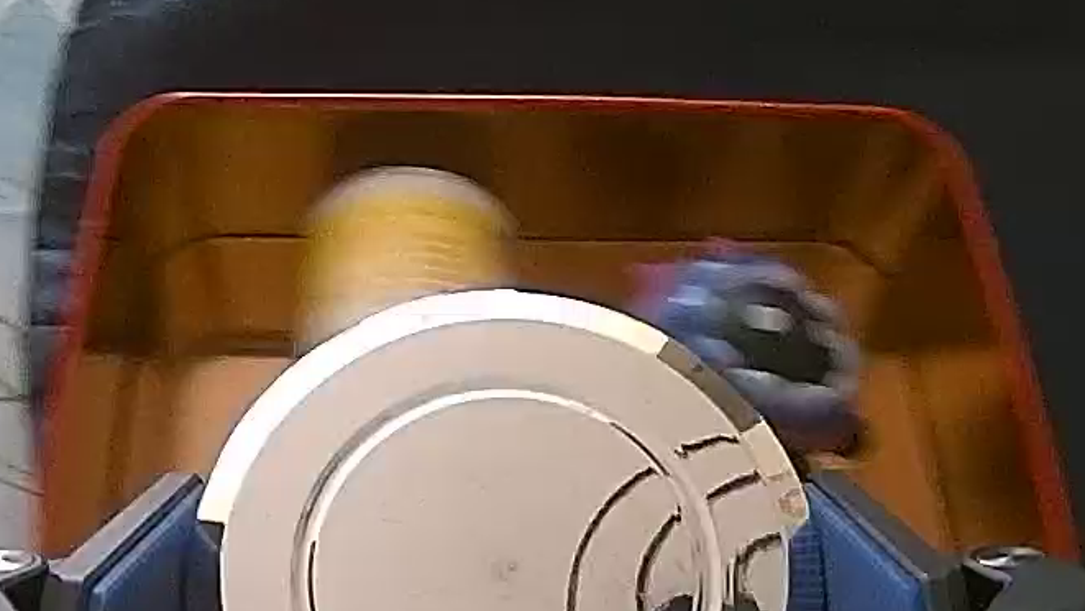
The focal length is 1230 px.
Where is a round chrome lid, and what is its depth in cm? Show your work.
Position in the image: (503, 532)
Edges: (220, 578), (788, 547)
Span in pixels = √((788 − 220)² + (578 − 547)²) = 569 px
Physical span ≈ 6.2 cm
Distance = focal length × physical span / span in pixels = 1230 × 6.2 / 569 = 13.4 cm
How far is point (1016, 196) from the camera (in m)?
0.328
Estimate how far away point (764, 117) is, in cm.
26.0
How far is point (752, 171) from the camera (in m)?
0.276
